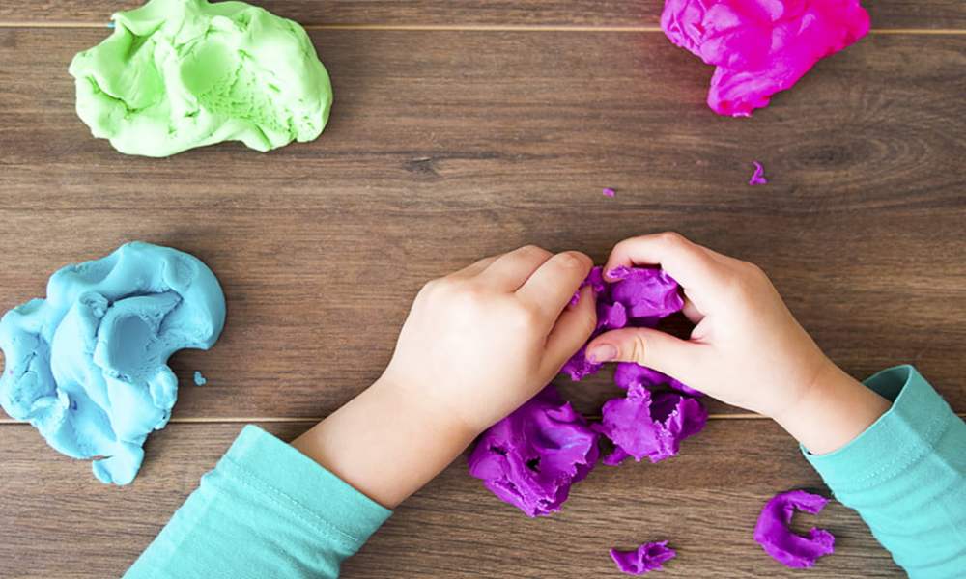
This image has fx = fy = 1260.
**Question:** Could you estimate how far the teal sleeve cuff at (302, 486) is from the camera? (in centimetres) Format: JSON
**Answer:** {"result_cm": 52}

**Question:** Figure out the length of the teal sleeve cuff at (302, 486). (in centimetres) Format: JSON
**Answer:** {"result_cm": 7}

